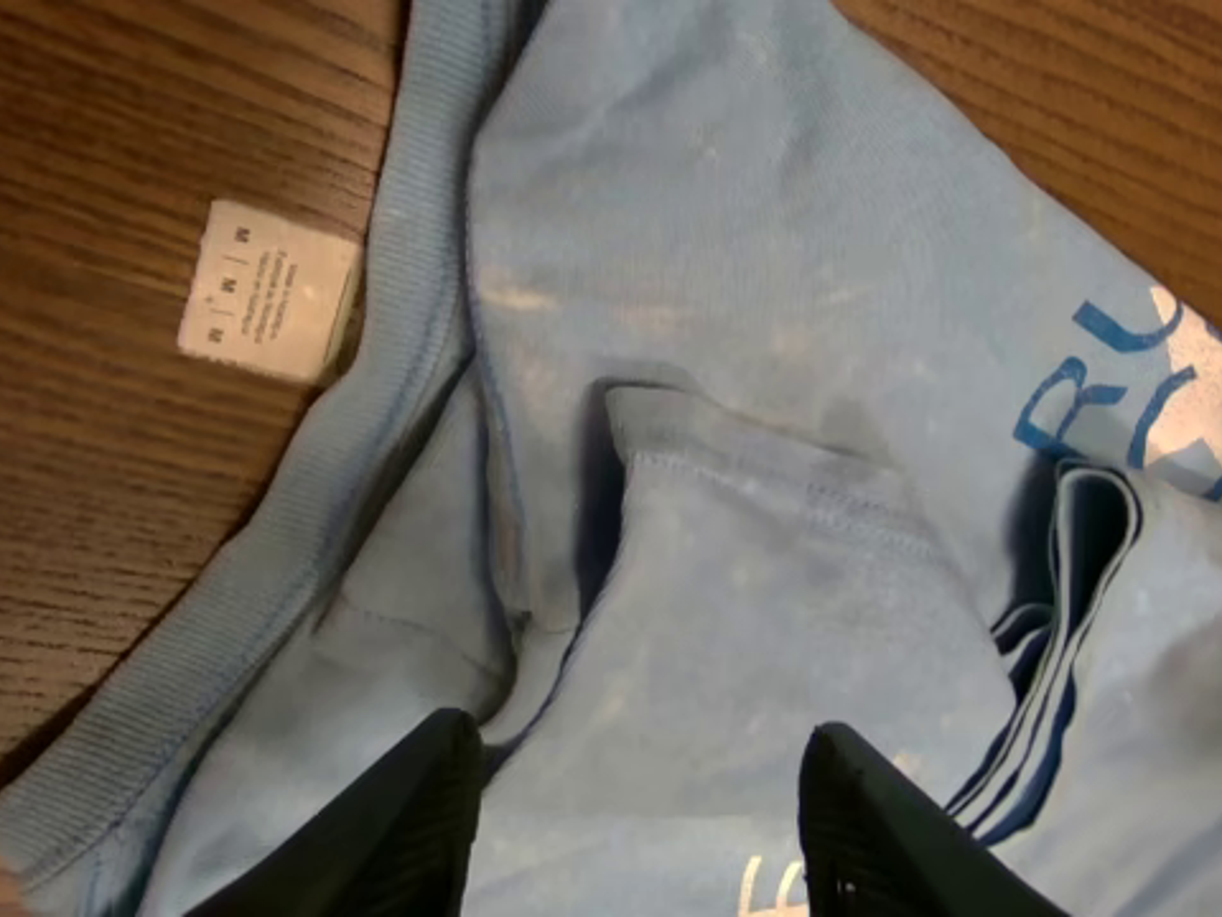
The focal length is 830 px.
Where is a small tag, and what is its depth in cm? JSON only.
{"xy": [273, 284], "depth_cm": 14.1}
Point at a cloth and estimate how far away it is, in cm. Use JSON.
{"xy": [742, 533], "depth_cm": 16.2}
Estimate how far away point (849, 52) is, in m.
0.17
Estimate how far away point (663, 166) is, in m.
0.15
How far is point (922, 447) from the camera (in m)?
0.20
